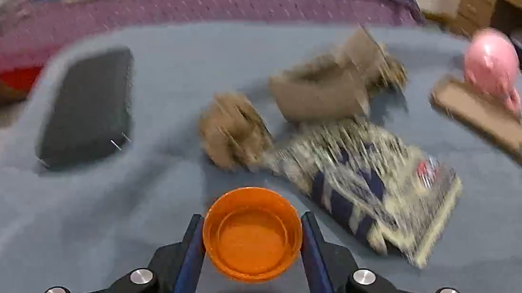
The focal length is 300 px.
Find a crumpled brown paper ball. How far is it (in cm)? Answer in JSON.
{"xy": [234, 133], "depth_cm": 17.3}
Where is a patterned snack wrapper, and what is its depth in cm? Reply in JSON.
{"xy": [376, 190], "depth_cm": 16.2}
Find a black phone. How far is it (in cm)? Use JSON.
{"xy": [87, 107], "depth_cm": 21.8}
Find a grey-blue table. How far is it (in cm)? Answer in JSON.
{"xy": [71, 228], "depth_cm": 14.6}
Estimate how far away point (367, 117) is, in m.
0.234
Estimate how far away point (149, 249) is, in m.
0.148
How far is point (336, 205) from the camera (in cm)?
15.9
